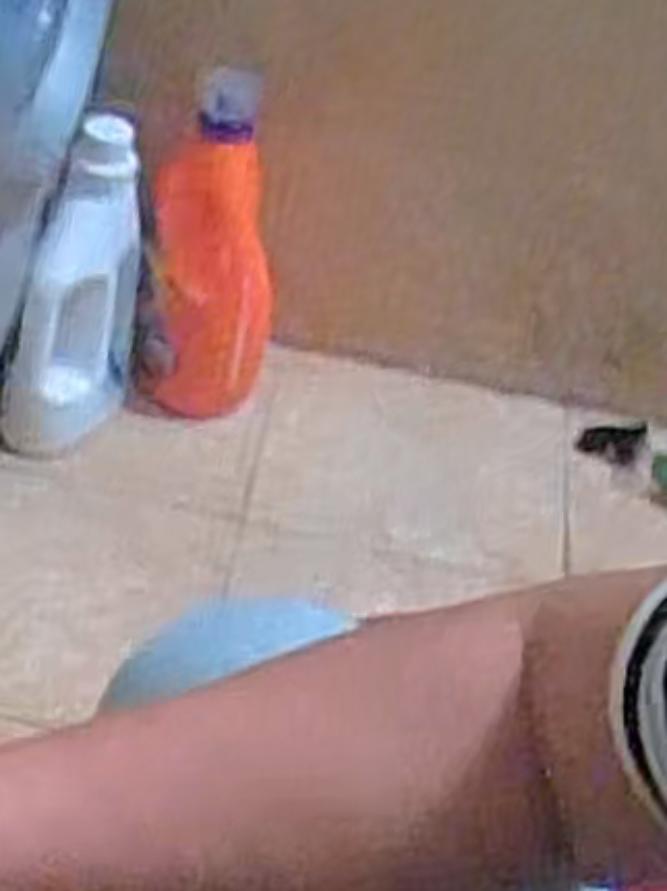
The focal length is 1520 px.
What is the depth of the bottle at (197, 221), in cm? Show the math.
Edges: (226, 65), (201, 419)
Real span ≈ 34.6 cm
Span in the image = sqrt((226 - 201)^2 + (419 - 65)^2) = 355 px
Distance from the camera = focal length * real span / span in the image = 1520 * 34.6 / 355 = 148.1 cm
